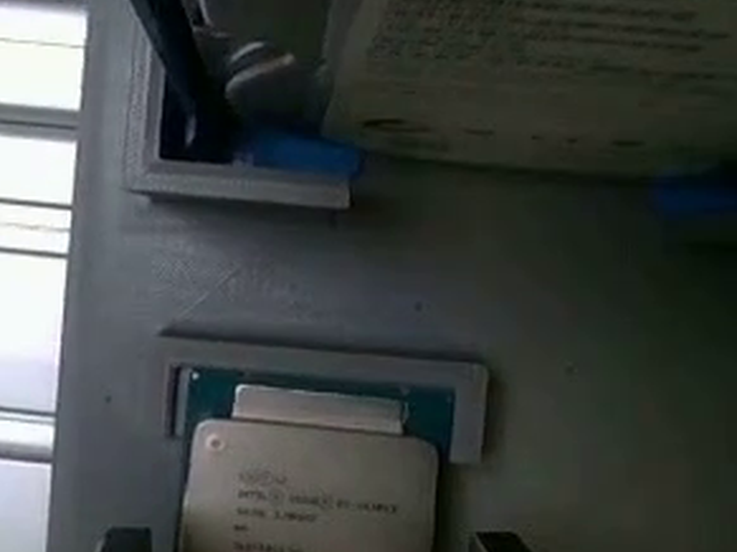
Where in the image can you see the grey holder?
(690, 391)

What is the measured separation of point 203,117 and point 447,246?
5.4 cm

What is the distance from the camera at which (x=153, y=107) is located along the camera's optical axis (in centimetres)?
13.5

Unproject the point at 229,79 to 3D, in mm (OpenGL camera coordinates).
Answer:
(-17, 23, -117)

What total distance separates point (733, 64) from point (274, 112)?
0.06 metres

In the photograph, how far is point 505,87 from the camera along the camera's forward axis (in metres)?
0.10

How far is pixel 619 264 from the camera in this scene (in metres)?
0.18

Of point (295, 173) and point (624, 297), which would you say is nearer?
point (295, 173)

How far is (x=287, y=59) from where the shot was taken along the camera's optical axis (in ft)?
0.32

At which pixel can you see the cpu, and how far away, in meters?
[312, 525], 0.164 meters

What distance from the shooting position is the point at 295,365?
0.17 m

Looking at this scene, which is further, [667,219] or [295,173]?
[667,219]

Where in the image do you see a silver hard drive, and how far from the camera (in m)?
(639, 34), 0.080 m

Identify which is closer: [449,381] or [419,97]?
[419,97]

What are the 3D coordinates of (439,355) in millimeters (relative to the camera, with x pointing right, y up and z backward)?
(12, -14, -179)

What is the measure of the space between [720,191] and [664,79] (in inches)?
3.23

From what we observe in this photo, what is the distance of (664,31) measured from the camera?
7.9 cm

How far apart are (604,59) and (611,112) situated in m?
0.03

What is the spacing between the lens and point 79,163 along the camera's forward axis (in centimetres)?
17.3

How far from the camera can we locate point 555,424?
182 mm
